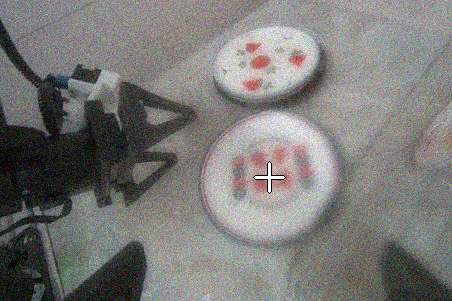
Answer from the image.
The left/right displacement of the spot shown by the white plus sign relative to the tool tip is 2 cm right.
